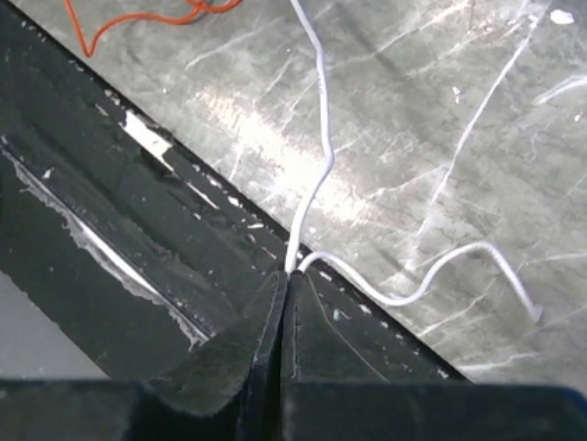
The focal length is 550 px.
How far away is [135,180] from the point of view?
0.890 ft

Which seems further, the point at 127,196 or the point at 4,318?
the point at 4,318

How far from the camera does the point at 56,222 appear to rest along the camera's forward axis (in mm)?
285

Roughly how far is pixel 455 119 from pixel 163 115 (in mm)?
136

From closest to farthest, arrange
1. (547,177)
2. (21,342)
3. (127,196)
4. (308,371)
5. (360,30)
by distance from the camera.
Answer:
1. (308,371)
2. (547,177)
3. (360,30)
4. (127,196)
5. (21,342)

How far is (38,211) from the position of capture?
0.948ft

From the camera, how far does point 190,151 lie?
10.27 inches

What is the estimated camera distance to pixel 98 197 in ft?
0.915

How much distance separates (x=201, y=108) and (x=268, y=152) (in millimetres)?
40

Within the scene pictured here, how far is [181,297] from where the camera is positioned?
0.266 metres

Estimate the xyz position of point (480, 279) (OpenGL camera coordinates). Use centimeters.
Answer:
(7.6, -2.4, -21.9)

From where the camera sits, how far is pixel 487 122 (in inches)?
8.41

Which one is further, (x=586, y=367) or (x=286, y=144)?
(x=286, y=144)

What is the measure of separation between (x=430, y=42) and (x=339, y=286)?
0.109 metres

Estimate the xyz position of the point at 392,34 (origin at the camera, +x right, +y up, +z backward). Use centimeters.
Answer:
(4.1, 7.7, -22.4)

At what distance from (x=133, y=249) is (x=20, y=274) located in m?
0.073

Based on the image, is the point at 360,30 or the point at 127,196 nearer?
the point at 360,30

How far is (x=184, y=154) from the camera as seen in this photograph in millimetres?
261

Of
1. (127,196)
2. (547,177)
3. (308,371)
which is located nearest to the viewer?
(308,371)

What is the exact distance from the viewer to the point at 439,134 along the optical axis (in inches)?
8.67

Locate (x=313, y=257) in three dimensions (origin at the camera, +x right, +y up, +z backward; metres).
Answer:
(0.008, -0.016, -0.234)

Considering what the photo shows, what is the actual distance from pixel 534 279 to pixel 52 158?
9.39 inches

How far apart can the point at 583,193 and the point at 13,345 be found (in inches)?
11.55
